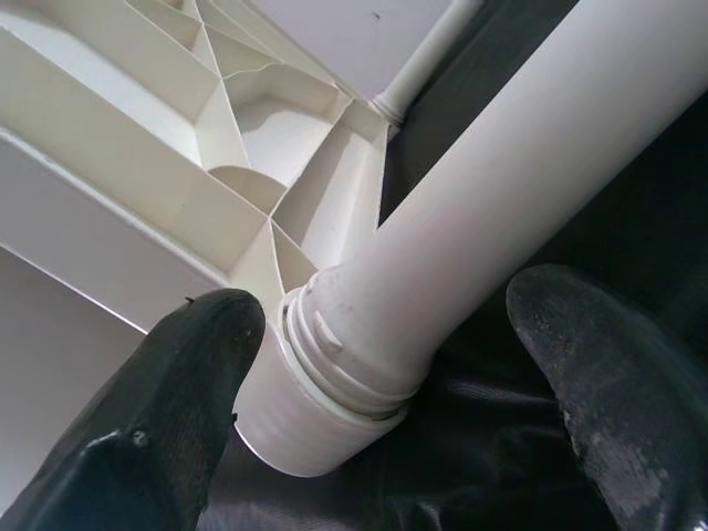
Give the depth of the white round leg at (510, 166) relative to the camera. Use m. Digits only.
0.094
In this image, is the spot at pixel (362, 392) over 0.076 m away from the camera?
yes
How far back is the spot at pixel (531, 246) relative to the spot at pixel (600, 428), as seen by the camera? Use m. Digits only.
0.029
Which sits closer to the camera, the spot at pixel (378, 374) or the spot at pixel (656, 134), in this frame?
spot at pixel (656, 134)
